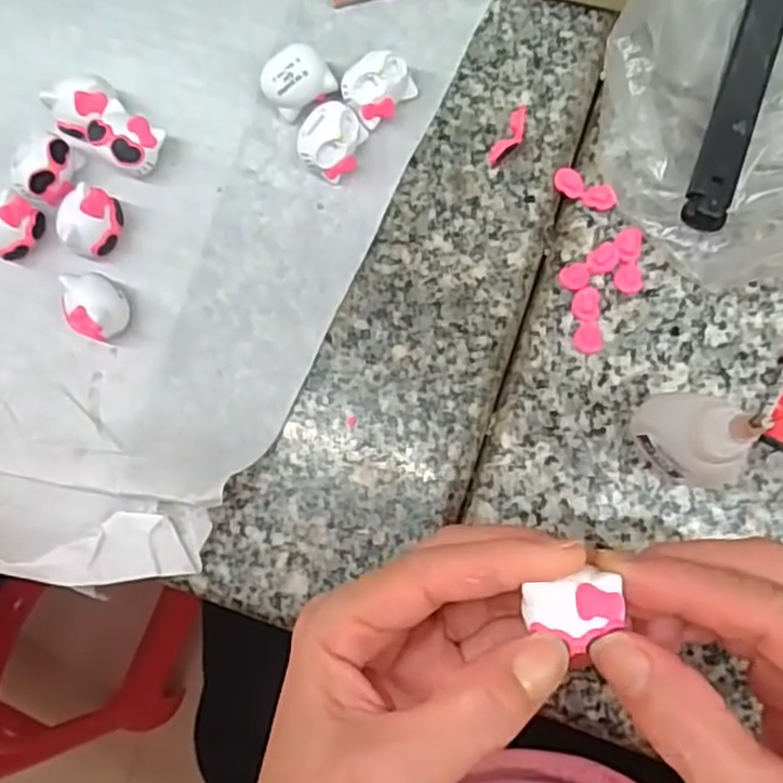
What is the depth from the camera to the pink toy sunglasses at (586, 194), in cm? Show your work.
Opposite edges: (553, 176), (615, 204)
True size across the view ≈ 2.6 cm
Size in the image = √((615 - 553)² + (204 - 176)²) = 68 px
Focal length ≈ 760 px
Depth = focal length × true size / size in the image = 760 × 2.6 / 68 = 29.1 cm
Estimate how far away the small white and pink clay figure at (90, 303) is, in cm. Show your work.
Opposite edges: (62, 307), (130, 307)
True size across the view ≈ 2.6 cm
Size in the image = 130 - 62 = 68 px
Depth = focal length × true size / size in the image = 760 × 2.6 / 68 = 29.1 cm
